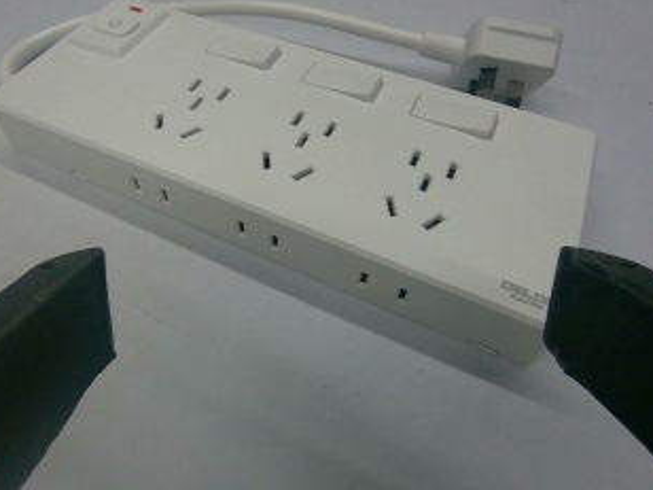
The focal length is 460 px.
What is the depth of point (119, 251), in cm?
16.5
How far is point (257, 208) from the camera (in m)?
0.145
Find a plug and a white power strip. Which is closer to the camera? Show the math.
Plug: at (503, 62), depth ~ 18.1 cm
White power strip: at (391, 183), depth ~ 15.0 cm
Compare the depths: 15.0 < 18.1
Closer: white power strip
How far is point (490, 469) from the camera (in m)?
0.124
